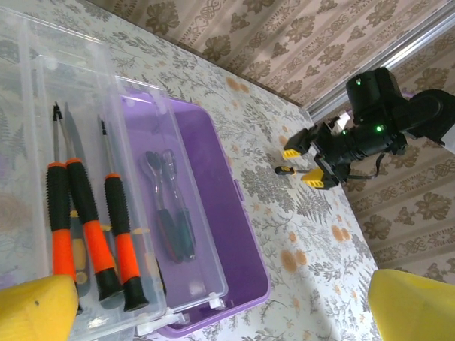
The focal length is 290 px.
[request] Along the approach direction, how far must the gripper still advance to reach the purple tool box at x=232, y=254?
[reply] approximately 8.6 in
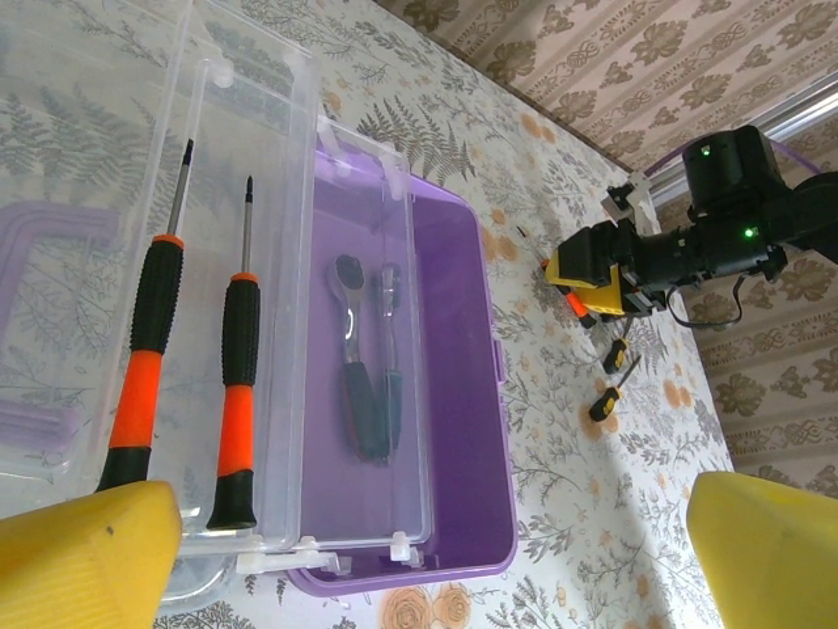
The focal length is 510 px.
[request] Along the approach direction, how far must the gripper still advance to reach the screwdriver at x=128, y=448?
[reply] approximately 1.6 in
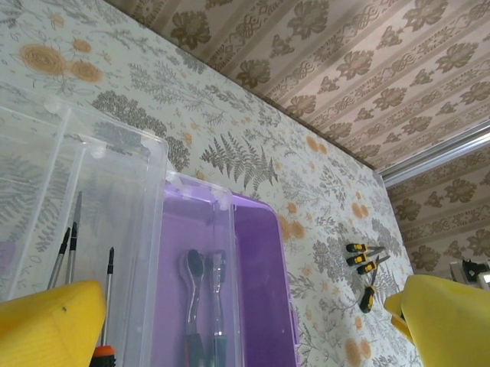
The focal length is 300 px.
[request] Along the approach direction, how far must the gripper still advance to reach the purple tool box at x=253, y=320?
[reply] approximately 6.2 in
